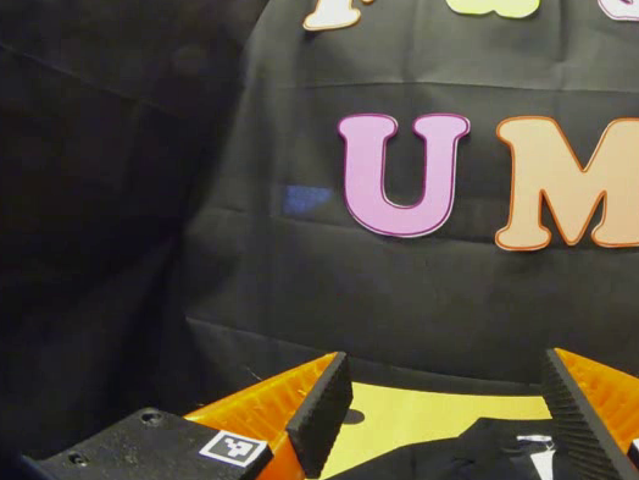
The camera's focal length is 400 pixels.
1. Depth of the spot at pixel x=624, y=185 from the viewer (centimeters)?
54.4
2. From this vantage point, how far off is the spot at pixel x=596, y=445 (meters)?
0.069
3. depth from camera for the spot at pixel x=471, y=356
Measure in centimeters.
73.7
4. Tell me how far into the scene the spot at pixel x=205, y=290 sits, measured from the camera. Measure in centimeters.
97.7
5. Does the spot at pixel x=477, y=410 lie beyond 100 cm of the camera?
No.
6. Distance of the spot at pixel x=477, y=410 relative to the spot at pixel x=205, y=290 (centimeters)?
70.2
